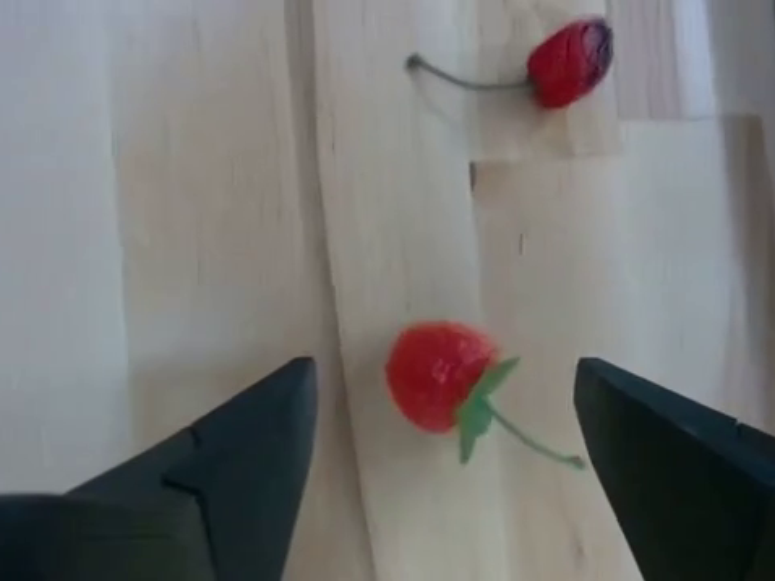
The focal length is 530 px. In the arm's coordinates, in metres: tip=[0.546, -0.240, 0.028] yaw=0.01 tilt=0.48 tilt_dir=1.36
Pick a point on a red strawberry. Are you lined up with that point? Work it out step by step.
Red strawberry: at (438, 377)
Where the gripper would land: (458, 376)
Offset right in the image ~ -0.003 m
Offset up in the image ~ -0.001 m
Image right, in the arm's axes = (cos(yaw), sin(yaw)) = (cos(0.01), sin(0.01)) = (1.000, 0.010)
Image up, in the arm's axes = (-sin(yaw), cos(yaw)) = (-0.010, 1.000)
Move = offset right * image right + offset up * image up = -0.003 * (1.000, 0.010) + (-0.001) * (-0.010, 1.000) = (-0.003, -0.001) m
Goal = tip + move = (0.546, -0.240) + (-0.003, -0.001) = (0.543, -0.241) m
Length of the move = sqrt((-0.003)**2 + (-0.001)**2) = 0.003 m
Lined up (within 0.02 m)? 0.003 < 0.02, so yes
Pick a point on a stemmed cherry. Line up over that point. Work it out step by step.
Stemmed cherry: at (568, 60)
Where the gripper would land: (458, 376)
Offset right in the image ~ 0.029 m
Offset up in the image ~ 0.075 m
Image right, in the arm's axes = (cos(yaw), sin(yaw)) = (cos(0.01), sin(0.01)) = (1.000, 0.010)
Image up, in the arm's axes = (-sin(yaw), cos(yaw)) = (-0.010, 1.000)
Move = offset right * image right + offset up * image up = 0.029 * (1.000, 0.010) + 0.075 * (-0.010, 1.000) = (0.028, 0.075) m
Goal = tip + move = (0.546, -0.240) + (0.028, 0.075) = (0.574, -0.165) m
Length of the move = sqrt(0.028**2 + 0.075**2) = 0.080 m
Lined up already (within 0.02 m)? 0.080 >= 0.02, so no
